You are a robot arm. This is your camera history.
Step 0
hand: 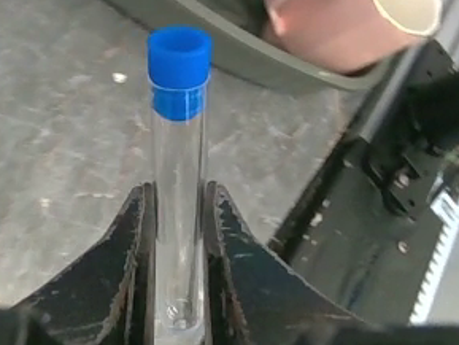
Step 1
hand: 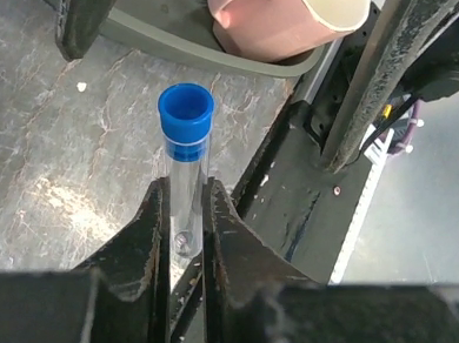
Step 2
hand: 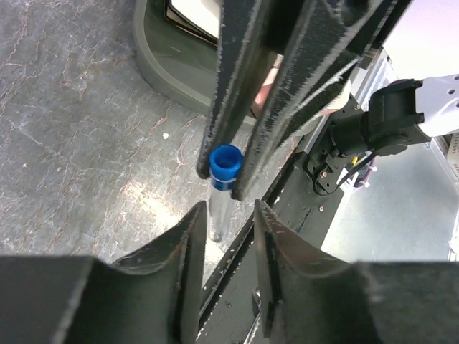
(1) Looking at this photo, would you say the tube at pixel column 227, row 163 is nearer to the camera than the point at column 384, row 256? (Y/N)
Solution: Y.
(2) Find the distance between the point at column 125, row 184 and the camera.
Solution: Looks like 29.1 centimeters.
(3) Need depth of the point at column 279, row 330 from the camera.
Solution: Around 7.5 centimeters.
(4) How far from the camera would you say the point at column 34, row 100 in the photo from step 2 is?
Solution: The camera is 25.6 centimeters from the point at column 34, row 100 in the photo from step 2.
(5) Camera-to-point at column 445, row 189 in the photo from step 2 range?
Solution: It's 70.5 centimeters away.
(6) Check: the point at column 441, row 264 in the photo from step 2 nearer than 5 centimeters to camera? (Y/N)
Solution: Y.
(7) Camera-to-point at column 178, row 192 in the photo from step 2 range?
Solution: Close to 32.3 centimeters.
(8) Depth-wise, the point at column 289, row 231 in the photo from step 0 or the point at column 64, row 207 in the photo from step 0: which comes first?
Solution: The point at column 64, row 207 in the photo from step 0 is closer.
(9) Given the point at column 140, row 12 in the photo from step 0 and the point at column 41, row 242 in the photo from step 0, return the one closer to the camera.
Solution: That would be the point at column 41, row 242 in the photo from step 0.
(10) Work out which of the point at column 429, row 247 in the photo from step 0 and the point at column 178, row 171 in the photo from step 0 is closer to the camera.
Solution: The point at column 178, row 171 in the photo from step 0 is nearer.
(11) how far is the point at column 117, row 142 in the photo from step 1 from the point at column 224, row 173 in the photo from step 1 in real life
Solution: 9.9 centimeters or so.
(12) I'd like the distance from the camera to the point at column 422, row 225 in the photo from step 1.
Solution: Approximately 54.7 centimeters.
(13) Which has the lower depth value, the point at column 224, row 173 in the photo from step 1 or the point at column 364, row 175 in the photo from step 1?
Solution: The closer one is the point at column 224, row 173 in the photo from step 1.
